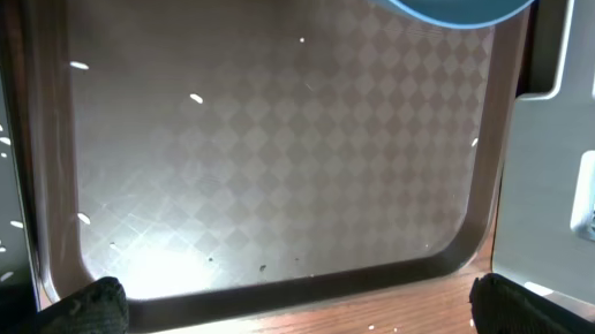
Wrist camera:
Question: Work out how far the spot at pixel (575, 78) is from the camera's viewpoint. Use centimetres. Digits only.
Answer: 26.4

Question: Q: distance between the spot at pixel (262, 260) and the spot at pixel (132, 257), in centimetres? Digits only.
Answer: 7.6

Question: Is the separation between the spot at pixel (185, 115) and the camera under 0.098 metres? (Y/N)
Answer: N.

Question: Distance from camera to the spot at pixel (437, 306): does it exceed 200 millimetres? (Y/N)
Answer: Y.

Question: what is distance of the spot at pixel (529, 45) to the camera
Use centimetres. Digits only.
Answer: 29.9

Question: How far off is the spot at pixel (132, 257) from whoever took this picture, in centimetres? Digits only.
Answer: 20.1

